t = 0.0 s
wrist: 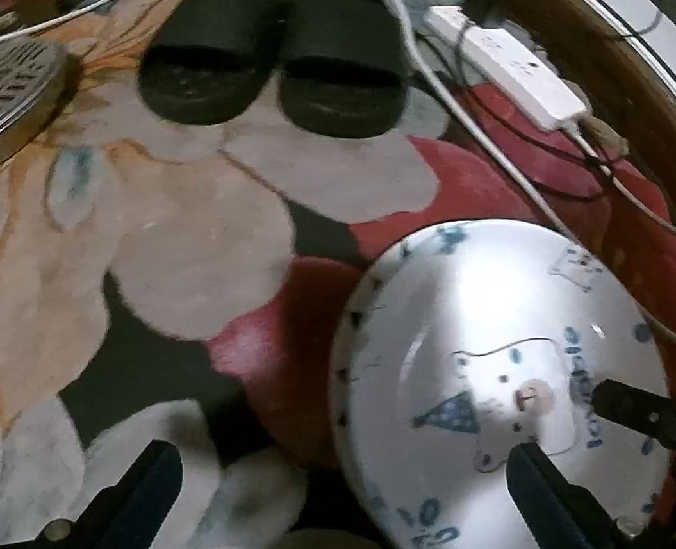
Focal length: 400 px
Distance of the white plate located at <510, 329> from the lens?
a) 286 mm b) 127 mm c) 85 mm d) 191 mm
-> d
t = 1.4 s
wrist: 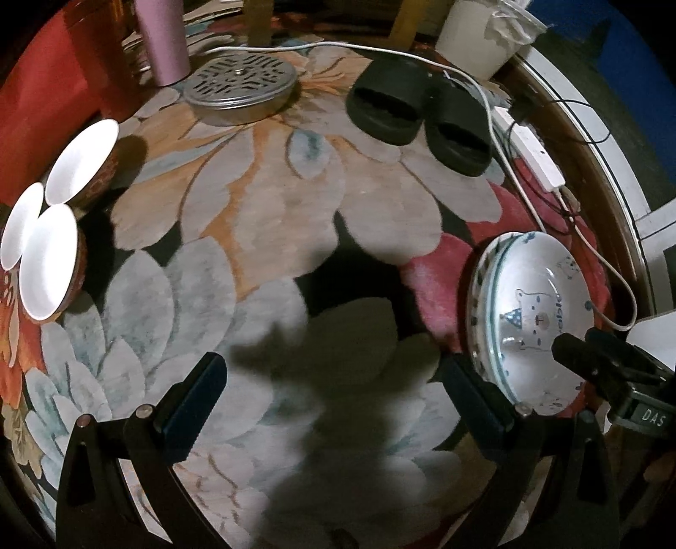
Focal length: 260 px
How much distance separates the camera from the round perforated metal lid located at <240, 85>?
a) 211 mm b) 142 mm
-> a
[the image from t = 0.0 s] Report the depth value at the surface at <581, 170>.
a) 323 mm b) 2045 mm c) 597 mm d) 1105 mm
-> a
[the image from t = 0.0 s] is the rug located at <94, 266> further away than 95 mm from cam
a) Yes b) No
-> a
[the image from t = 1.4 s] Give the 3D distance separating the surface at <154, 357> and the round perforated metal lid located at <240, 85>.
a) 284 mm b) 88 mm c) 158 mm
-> a
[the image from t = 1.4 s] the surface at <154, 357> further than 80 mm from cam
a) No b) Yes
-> b
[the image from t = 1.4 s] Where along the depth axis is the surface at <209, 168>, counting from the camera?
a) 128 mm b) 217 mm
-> b
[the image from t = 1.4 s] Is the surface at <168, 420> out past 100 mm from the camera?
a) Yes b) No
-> b
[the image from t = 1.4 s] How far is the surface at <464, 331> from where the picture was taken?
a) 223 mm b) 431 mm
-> a
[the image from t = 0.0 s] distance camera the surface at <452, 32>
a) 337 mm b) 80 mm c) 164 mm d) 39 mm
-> a
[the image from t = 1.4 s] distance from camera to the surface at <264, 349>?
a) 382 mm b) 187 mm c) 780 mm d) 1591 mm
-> b
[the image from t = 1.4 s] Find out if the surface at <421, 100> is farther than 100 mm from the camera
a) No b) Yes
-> b
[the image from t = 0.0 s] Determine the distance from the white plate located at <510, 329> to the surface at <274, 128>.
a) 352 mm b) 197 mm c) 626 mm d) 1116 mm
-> b
